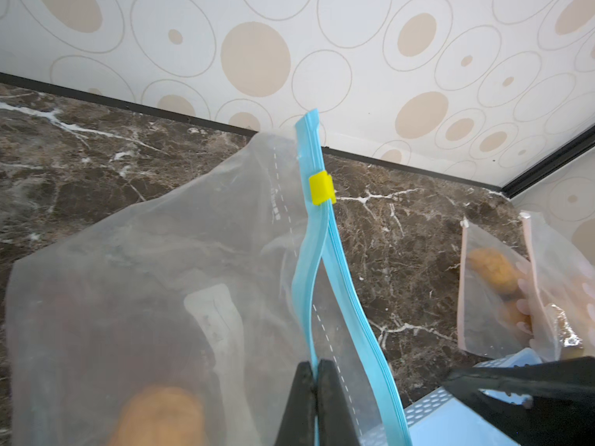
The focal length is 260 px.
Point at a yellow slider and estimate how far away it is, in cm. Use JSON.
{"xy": [322, 189], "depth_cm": 12.5}
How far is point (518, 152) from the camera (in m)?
0.668
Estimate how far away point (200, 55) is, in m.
0.385
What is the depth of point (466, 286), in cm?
44.8
